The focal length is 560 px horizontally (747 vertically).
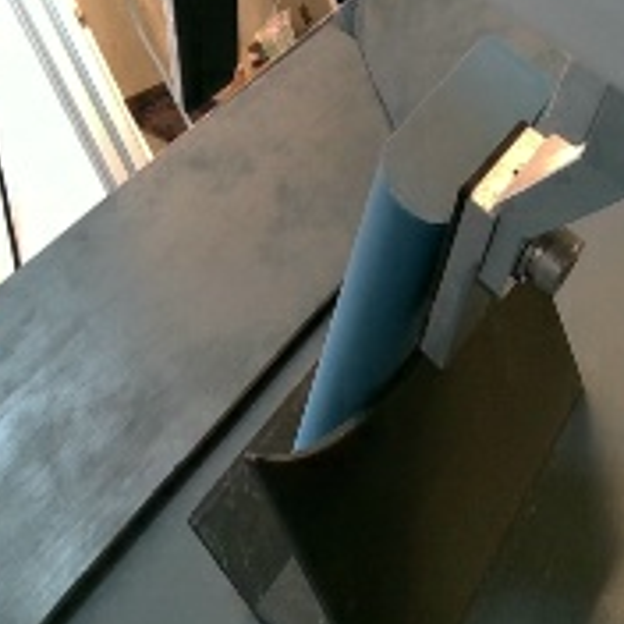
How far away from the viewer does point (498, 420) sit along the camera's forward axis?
0.607ft

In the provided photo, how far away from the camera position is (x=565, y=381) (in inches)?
8.16

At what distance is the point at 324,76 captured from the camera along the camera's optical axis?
1.847 feet

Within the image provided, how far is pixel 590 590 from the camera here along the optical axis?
0.511ft

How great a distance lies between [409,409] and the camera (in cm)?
16.2

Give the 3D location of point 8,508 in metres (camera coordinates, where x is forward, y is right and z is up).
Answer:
(0.336, -0.190, -0.093)

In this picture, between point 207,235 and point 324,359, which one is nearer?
point 324,359

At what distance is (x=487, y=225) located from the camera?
0.317 ft

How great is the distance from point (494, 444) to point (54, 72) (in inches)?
19.76

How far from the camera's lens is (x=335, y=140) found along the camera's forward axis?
516mm

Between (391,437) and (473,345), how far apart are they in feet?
0.129

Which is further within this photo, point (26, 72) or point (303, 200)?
point (26, 72)

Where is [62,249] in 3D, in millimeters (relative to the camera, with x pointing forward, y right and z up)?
(440, -204, 38)

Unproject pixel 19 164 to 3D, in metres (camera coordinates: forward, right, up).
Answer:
(0.518, -0.284, 0.107)

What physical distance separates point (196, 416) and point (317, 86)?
0.299 m

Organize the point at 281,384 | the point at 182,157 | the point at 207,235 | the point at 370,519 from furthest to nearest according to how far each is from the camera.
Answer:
the point at 182,157 > the point at 207,235 > the point at 281,384 > the point at 370,519

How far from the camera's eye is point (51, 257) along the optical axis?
436mm

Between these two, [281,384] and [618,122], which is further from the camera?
[281,384]

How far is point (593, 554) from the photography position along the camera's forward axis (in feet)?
0.533

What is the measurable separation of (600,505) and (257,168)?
0.375 metres

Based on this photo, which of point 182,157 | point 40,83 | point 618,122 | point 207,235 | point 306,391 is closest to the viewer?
point 618,122

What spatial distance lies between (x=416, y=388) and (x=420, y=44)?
0.403 meters

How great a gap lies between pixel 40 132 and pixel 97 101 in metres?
0.062
